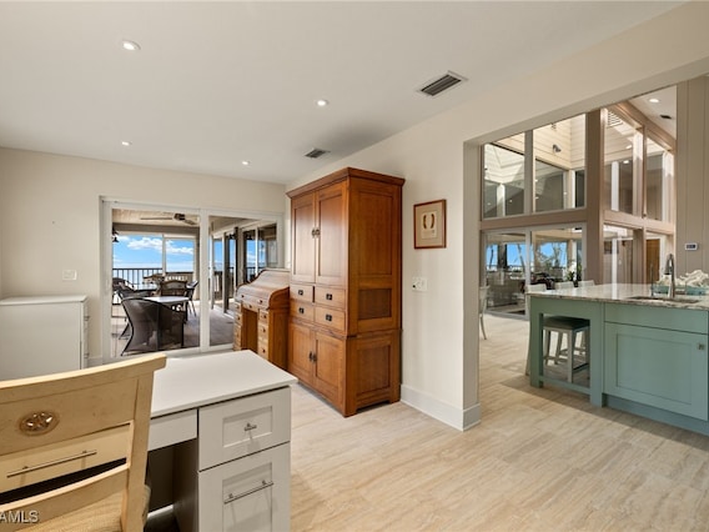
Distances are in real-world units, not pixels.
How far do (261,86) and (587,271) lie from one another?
21.0 ft

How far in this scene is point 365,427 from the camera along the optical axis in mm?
2739

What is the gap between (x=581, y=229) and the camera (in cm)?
643

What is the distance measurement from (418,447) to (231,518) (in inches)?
59.4

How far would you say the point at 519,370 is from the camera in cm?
420

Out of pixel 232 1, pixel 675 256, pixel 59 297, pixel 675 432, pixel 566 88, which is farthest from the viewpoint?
pixel 675 256

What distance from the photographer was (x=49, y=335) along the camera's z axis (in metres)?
3.43

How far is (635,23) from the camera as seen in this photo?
1807 millimetres

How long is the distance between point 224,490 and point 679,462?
2.89 metres

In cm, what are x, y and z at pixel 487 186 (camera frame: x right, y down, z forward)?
(305, -181, 775)

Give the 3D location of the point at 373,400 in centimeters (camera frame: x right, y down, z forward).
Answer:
(18, 123, 309)

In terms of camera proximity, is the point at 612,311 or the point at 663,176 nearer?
the point at 612,311

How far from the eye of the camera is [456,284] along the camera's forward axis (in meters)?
2.80

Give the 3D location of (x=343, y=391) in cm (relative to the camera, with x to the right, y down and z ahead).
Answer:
(-9, 109, 292)

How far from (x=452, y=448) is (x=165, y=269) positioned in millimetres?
4504

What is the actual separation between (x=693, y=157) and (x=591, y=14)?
210 inches

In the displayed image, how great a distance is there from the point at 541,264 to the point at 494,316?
156cm

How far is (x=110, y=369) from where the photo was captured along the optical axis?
84cm

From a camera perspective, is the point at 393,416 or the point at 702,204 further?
the point at 702,204

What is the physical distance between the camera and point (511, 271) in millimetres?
7918

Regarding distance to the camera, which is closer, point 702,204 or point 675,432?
point 675,432

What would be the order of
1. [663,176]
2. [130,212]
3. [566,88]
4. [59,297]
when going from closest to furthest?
1. [566,88]
2. [59,297]
3. [130,212]
4. [663,176]

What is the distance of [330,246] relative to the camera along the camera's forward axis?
3.14 meters
